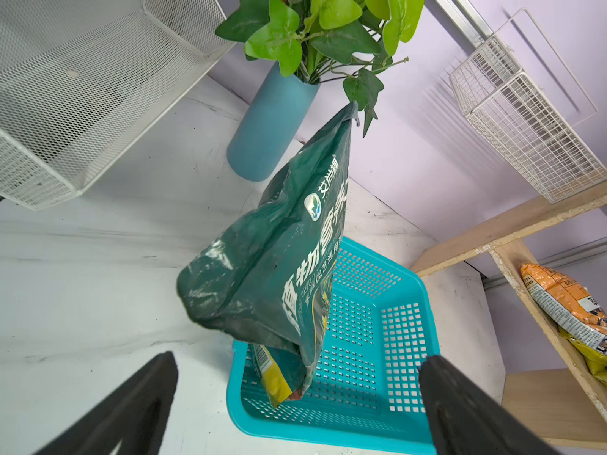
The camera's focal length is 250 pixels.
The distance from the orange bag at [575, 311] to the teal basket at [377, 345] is 33.1 cm.
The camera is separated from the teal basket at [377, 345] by 49.5 cm.
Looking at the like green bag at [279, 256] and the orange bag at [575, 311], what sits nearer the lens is the like green bag.
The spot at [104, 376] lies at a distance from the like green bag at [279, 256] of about 28.1 cm.
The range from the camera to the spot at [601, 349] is 40.4 cm.
